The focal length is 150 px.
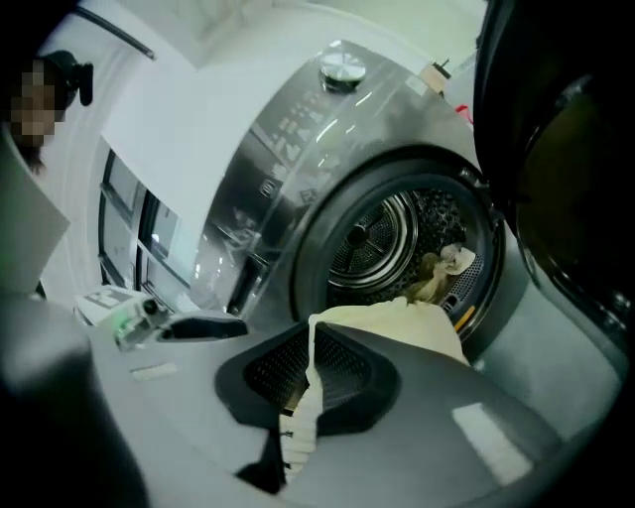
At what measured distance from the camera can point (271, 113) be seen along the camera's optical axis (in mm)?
149

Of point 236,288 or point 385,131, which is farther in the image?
point 236,288

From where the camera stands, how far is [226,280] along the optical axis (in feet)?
0.73

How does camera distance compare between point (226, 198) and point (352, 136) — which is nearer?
point (352, 136)

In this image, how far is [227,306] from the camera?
24.1 centimetres

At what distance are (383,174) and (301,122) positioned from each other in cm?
12.3

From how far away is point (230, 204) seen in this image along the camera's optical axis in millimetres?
183

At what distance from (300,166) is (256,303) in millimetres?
215

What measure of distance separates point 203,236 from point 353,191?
23.0cm

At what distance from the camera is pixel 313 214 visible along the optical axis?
0.19 meters

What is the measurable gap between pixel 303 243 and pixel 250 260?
8.1 cm

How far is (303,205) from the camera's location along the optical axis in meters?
0.18

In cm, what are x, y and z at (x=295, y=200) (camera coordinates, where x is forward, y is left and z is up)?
(17.9, 2.3, 6.0)

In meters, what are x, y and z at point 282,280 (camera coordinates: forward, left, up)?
(0.215, 0.046, -0.045)

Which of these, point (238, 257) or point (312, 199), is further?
point (238, 257)

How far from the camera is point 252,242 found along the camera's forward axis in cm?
19.7

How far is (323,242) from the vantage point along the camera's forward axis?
19.7 centimetres
